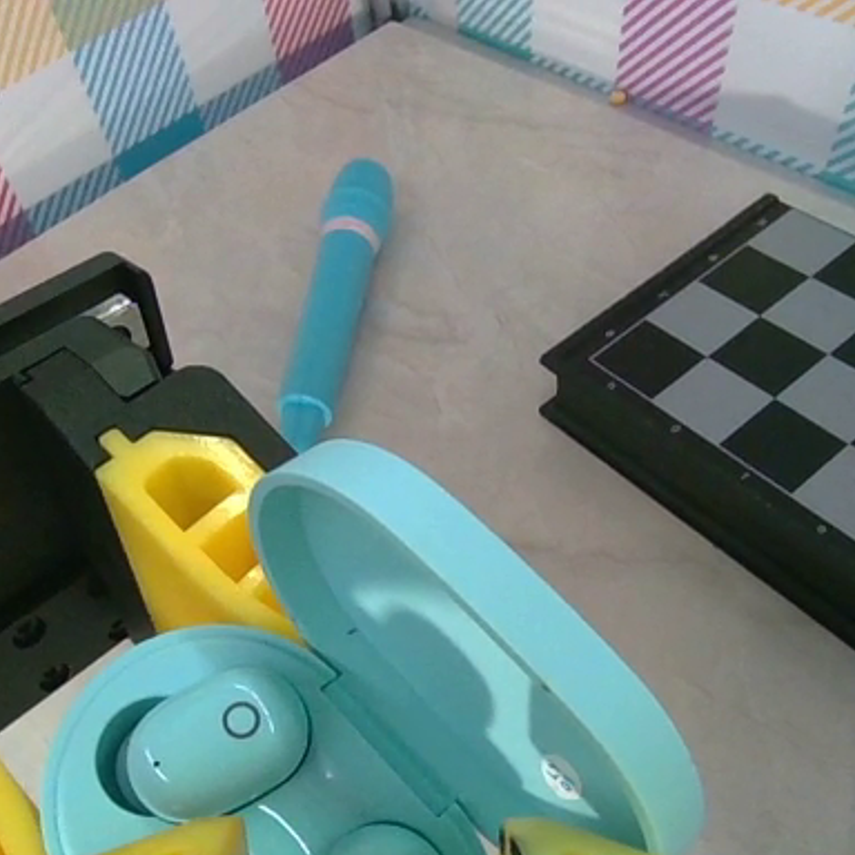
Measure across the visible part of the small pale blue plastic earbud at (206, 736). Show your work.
Physical size ≈ 1.4 cm
Edges: (184, 693), (240, 804)
Size in pixels = sqrt((240 - 184)^2 + (804 - 693)^2) = 124 px
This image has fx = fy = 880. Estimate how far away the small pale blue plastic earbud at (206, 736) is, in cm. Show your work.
Distance from the camera = focal length * physical size / size in pixels = 880 * 1.4 / 124 = 9.9 cm
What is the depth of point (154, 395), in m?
0.13
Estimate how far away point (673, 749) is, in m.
0.08
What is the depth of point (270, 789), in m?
0.10
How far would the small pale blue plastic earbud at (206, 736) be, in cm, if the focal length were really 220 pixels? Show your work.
Distance from the camera = focal length * physical size / size in pixels = 220 * 1.4 / 124 = 2.5 cm
